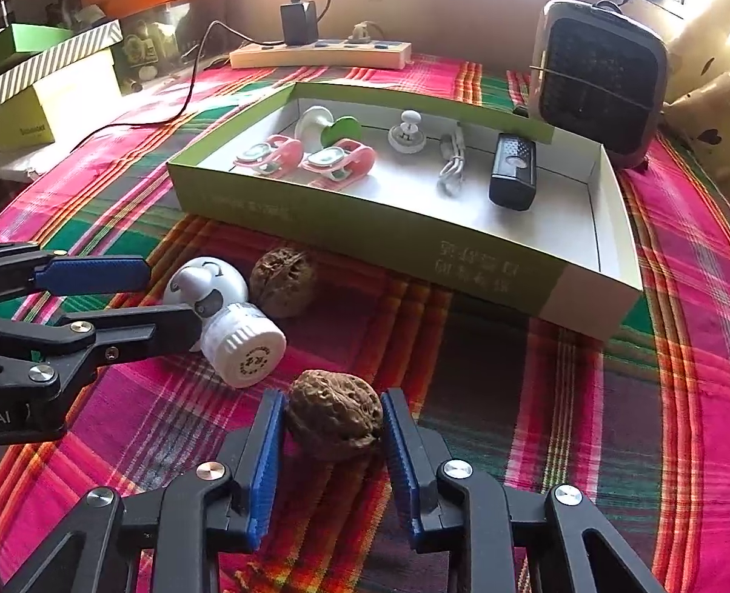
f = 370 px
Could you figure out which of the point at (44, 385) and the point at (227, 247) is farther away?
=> Of the point at (44, 385) and the point at (227, 247), the one with the larger depth is the point at (227, 247).
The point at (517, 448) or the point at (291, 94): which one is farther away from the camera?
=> In this photo, of the point at (517, 448) and the point at (291, 94), the more distant one is the point at (291, 94).
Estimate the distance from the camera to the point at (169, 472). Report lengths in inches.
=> Seen from the camera, the point at (169, 472) lies at a depth of 4 in.
